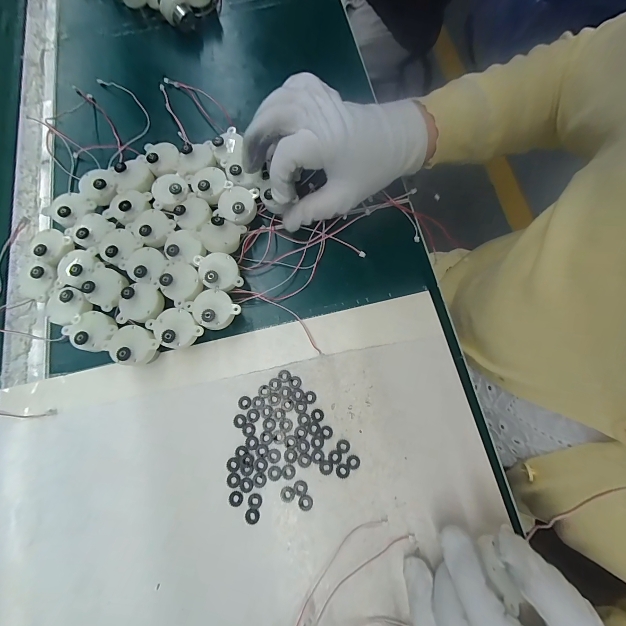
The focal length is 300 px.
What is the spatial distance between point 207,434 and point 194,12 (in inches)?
18.71

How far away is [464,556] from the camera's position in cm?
17.7

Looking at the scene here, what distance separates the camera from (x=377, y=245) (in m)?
0.282

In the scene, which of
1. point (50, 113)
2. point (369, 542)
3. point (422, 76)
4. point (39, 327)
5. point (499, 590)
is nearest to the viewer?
point (499, 590)

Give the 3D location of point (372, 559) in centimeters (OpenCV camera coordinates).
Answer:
(4.3, 17.6, 20.8)

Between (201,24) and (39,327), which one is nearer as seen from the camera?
(39,327)

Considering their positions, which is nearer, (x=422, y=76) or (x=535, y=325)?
(x=535, y=325)

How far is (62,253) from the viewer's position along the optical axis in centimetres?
26.9

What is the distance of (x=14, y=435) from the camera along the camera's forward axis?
0.247 metres

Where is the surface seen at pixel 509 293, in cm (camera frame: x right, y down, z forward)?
(14.3, -1.3, 21.8)

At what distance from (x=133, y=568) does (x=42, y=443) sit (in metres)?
0.123

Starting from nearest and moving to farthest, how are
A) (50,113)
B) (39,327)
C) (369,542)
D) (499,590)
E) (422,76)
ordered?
(499,590), (369,542), (39,327), (50,113), (422,76)

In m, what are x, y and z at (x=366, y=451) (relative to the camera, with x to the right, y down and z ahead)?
(0.042, 0.109, 0.231)

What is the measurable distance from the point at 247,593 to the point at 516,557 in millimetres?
177

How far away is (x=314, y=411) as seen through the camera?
0.242 m

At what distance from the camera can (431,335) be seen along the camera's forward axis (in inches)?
10.03

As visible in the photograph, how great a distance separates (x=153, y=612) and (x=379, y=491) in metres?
0.180

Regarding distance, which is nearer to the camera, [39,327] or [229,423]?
[229,423]

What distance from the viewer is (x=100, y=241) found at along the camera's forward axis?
27.0 cm

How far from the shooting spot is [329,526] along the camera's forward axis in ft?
0.718

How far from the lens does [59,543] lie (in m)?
0.219

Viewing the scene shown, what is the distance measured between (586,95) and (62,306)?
1.436 feet

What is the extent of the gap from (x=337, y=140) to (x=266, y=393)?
0.679 ft
